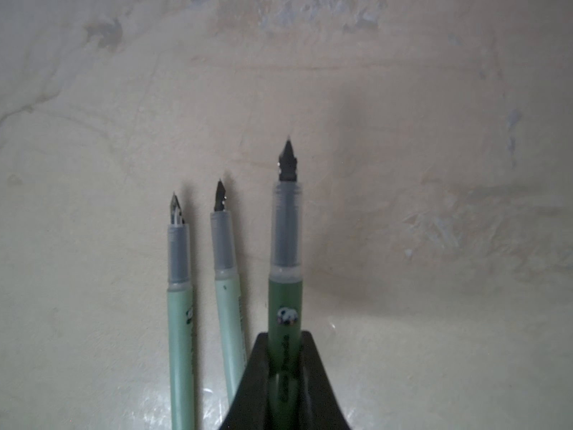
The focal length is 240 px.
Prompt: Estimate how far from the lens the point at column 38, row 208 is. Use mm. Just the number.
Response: 135

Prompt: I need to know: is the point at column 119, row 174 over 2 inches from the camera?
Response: yep

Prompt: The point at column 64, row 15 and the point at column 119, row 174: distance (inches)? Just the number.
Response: 3.6

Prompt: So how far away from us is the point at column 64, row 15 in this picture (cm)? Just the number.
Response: 13.4

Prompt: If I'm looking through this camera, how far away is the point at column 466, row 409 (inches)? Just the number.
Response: 4.6

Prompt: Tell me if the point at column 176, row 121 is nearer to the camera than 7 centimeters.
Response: nope

